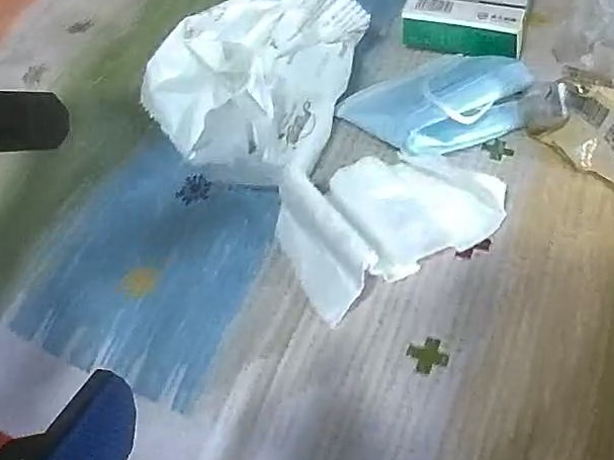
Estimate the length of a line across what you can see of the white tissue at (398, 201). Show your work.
Real size ≈ 8.4 cm
Endpoints: (292, 263), (457, 168)
Apparent size = √((457 - 292)² + (263 - 168)²) = 190 px
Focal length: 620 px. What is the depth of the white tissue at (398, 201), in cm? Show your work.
Distance from the camera = focal length · real size / apparent size = 620 · 8.4 / 190 = 27.4 cm
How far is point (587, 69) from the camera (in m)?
0.304
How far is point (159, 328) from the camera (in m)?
0.265
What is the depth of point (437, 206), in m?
0.268
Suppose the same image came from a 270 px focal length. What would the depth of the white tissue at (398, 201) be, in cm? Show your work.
Distance from the camera = focal length · real size / apparent size = 270 · 8.4 / 190 = 11.9 cm
